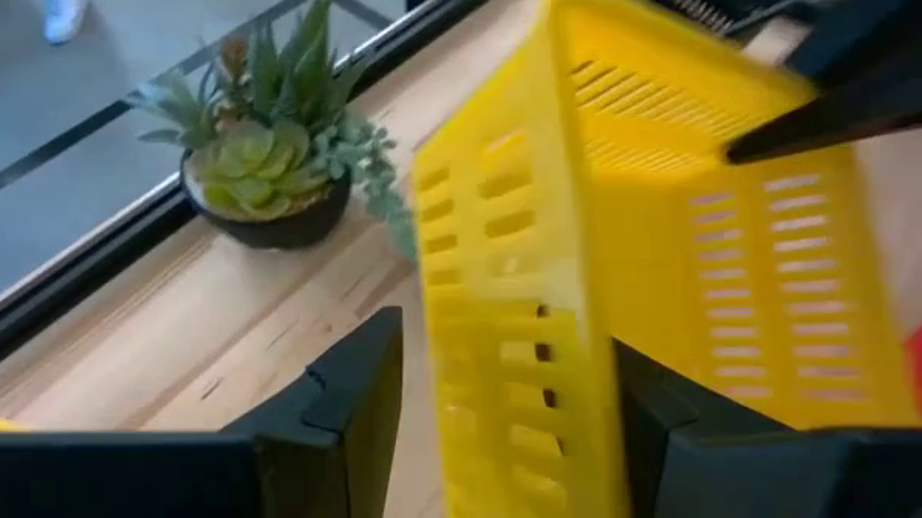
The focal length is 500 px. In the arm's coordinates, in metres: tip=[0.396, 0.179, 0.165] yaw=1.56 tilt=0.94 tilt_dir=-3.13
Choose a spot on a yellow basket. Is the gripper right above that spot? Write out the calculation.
Yellow basket: pixel (693, 280)
Going straight down, the gripper lands at: (461, 470)
Offset right in the image ≈ 0.085 m
Offset up in the image ≈ 0.047 m
Image right, in the arm's axes = (cos(yaw), sin(yaw)) = (cos(1.56), sin(1.56)) = (0.011, 1.000)
Image up, in the arm's axes = (-sin(yaw), cos(yaw)) = (-1.000, 0.011)
Move = offset right × image right + offset up × image up = 0.085 × (0.011, 1.000) + 0.047 × (-1.000, 0.011) = (-0.046, 0.086) m
Target = tip + move = (0.396, 0.179) + (-0.046, 0.086) = (0.350, 0.265) m
Distance to move = √((-0.046)² + 0.086²) = 0.098 m
Lined up (within 0.02 m)? 0.098 ≥ 0.02, so no
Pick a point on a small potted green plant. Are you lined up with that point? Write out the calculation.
Small potted green plant: pixel (280, 149)
Going straight down, the gripper lands at: (461, 470)
Offset right in the image ≈ -0.094 m
Offset up in the image ≈ 0.144 m
Image right, in the arm's axes = (cos(yaw), sin(yaw)) = (cos(1.56), sin(1.56)) = (0.011, 1.000)
Image up, in the arm's axes = (-sin(yaw), cos(yaw)) = (-1.000, 0.011)
Move = offset right × image right + offset up × image up = -0.094 × (0.011, 1.000) + 0.144 × (-1.000, 0.011) = (-0.145, -0.092) m
Target = tip + move = (0.396, 0.179) + (-0.145, -0.092) = (0.251, 0.087) m
Distance to move = √((-0.145)² + (-0.092)²) = 0.172 m
Lined up (within 0.02 m)? 0.172 ≥ 0.02, so no
